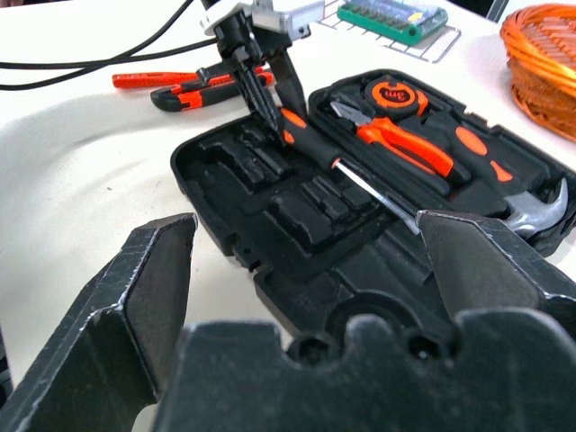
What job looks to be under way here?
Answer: A gripper seems to be handling a screwdriver over an open tool case.
Please compute the straight-line distance between the point @ x=190, y=93 and the point @ x=145, y=80. In inches, please. Return JSON.
Answer: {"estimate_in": 2.3}
Say the depth of the point @ x=190, y=93. In inches, please. Return JSON.
Answer: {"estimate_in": 14.0}
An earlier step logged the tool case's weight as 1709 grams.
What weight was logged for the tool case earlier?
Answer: 1709 grams
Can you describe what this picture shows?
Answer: An open black tool case with orange-and-black hand tools lies on a white table, with a gripper in the foreground and another black gripper reaching in from the top, near a woven orange basket.
Please compare the point at x=526, y=113 and the point at x=553, y=191 and say which is nearer to the camera. Return JSON.
Answer: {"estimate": "point at x=553, y=191"}
camera to the point at x=491, y=167 distance pls
In inches, please. Return JSON.
Answer: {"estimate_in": 11.6}
